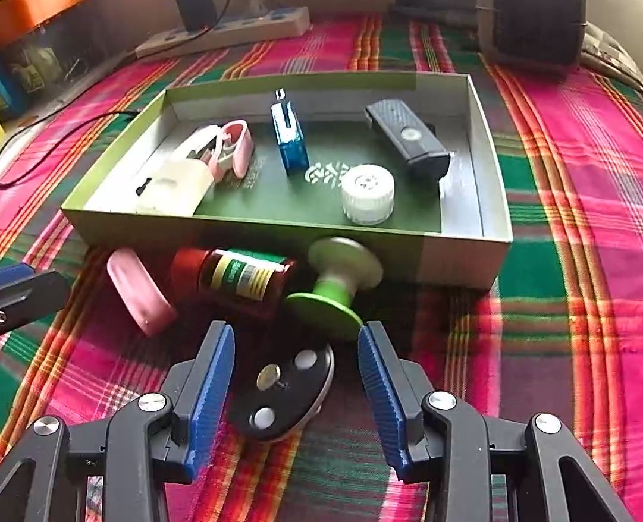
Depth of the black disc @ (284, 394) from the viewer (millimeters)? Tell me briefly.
Relative to the camera, the black disc @ (284, 394) sits at a depth of 119 millimeters.
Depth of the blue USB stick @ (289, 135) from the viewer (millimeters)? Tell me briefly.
Relative to the camera, the blue USB stick @ (289, 135) sits at a depth of 208 millimeters.
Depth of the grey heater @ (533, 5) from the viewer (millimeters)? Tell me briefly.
Relative to the camera, the grey heater @ (533, 5) sits at a depth of 236 millimeters.
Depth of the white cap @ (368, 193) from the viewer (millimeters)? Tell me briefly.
Relative to the camera, the white cap @ (368, 193) sits at a depth of 176 millimeters.
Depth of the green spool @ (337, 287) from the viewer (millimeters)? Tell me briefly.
Relative to the camera, the green spool @ (337, 287) sits at a depth of 142 millimeters.
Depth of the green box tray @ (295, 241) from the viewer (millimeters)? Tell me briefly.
Relative to the camera, the green box tray @ (295, 241) sits at a depth of 152 millimeters.
